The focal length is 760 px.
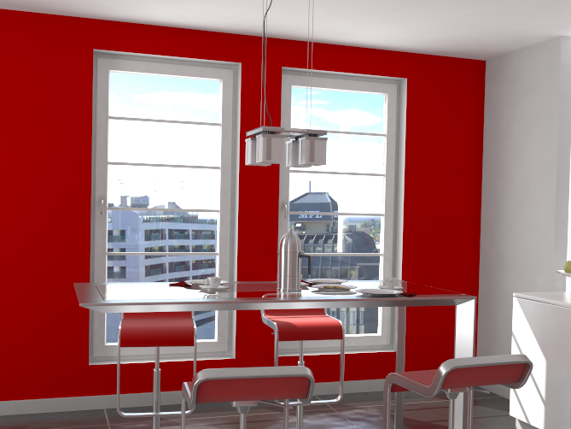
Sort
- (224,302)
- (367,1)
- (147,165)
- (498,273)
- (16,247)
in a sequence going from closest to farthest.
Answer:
(224,302) < (367,1) < (16,247) < (147,165) < (498,273)

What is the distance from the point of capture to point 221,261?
216 inches

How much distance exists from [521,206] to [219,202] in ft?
7.22

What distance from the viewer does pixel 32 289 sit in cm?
503

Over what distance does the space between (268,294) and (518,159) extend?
9.73 feet

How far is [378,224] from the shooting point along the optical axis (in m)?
5.87

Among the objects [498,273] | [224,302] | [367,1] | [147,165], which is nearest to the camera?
[224,302]

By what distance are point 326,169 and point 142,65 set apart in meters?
1.52

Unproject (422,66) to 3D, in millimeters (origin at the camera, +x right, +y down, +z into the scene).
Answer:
(1062, -1144, 5830)

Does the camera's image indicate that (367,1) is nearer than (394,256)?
Yes

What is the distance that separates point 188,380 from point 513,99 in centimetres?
314

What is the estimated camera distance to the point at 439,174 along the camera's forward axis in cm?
588

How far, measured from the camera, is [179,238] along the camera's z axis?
5426mm

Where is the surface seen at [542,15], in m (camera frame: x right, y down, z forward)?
(1.58, -1.22, 4.61)

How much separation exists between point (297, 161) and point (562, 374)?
2041 millimetres

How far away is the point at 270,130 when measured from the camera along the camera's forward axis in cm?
333

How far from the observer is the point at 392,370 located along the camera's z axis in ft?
19.0

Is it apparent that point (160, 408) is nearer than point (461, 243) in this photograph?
Yes

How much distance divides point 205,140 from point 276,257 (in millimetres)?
980

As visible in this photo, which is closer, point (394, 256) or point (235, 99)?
point (235, 99)

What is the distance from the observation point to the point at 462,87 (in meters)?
5.93

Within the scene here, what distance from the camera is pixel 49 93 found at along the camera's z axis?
505cm

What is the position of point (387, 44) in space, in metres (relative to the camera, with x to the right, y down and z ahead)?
(0.75, -1.24, 5.57)
